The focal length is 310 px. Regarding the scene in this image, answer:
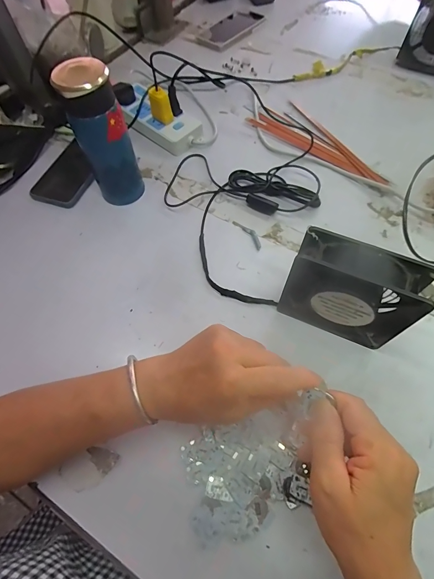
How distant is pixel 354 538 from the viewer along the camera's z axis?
194mm

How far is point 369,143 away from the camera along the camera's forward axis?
21.07 inches

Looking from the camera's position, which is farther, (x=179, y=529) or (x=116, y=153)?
(x=116, y=153)

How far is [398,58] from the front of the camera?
603 millimetres

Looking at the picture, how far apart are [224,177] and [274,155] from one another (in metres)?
0.093

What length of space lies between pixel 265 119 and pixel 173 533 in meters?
0.586

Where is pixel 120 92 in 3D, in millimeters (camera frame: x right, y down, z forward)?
(-155, -316, 504)

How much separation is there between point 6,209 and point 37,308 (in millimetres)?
184

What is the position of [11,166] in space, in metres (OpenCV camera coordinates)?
(-0.318, -0.190, 0.486)

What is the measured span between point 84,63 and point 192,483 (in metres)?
0.444

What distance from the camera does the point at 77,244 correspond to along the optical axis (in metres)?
0.431

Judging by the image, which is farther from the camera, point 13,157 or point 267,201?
point 13,157

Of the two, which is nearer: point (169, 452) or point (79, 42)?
point (169, 452)

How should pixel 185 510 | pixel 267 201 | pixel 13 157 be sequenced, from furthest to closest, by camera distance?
pixel 13 157, pixel 267 201, pixel 185 510

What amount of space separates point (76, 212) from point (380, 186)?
0.449 metres

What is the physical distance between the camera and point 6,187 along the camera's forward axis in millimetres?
480

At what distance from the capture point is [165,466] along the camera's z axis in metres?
0.300

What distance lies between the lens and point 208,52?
661mm

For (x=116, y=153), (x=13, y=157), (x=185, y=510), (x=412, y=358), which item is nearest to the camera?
(x=185, y=510)

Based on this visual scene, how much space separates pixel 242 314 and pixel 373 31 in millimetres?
881

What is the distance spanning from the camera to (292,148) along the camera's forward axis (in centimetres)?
51.2

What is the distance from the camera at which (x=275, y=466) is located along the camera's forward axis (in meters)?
0.295

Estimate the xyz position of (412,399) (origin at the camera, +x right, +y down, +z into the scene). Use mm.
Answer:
(205, 116, 330)
